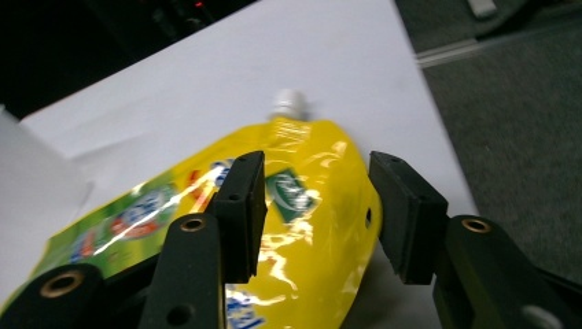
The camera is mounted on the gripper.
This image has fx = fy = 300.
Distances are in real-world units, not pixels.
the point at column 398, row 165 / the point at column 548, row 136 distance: 99 cm
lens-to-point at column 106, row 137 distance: 34 cm
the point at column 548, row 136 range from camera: 81 cm
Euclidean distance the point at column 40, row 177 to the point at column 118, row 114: 14 cm
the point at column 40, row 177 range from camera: 25 cm
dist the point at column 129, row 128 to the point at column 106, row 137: 4 cm
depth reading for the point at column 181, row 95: 32 cm
